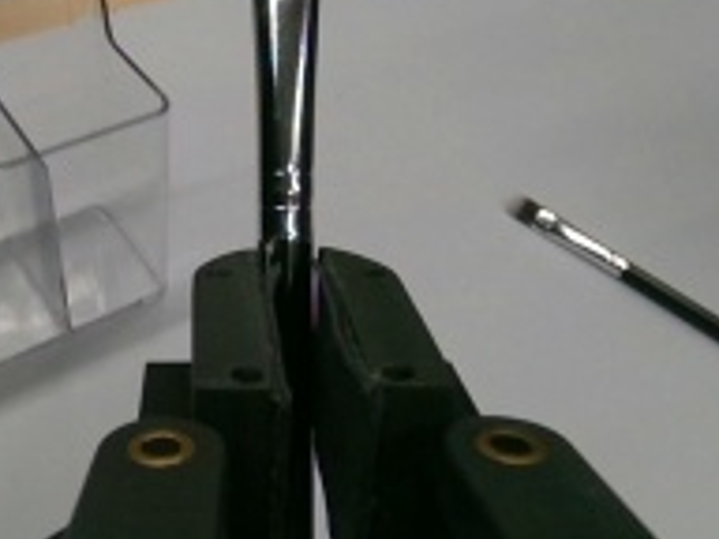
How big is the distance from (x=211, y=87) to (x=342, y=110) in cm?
6.5

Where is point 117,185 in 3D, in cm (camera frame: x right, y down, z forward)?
(-7.5, -2.6, 24.4)

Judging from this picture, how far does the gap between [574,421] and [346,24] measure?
255 mm

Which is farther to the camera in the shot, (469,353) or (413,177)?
(413,177)

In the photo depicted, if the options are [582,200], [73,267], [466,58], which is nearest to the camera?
[73,267]

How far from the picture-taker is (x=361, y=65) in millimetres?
427

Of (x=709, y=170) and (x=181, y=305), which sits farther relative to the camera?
(x=709, y=170)

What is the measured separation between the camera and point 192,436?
0.070 m

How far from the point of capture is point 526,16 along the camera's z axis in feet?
1.586

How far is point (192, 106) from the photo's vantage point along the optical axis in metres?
0.381

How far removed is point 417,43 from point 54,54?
236mm

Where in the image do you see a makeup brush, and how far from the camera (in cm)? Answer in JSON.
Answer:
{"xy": [282, 50], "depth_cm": 9.5}

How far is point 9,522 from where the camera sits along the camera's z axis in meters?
0.230

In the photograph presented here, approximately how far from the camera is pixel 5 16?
0.241 meters

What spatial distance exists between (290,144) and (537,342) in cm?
23.7

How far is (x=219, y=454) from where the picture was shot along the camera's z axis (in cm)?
6.8

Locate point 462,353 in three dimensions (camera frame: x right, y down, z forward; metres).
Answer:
(0.036, 0.031, 0.307)

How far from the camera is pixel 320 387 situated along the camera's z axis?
9.3 centimetres
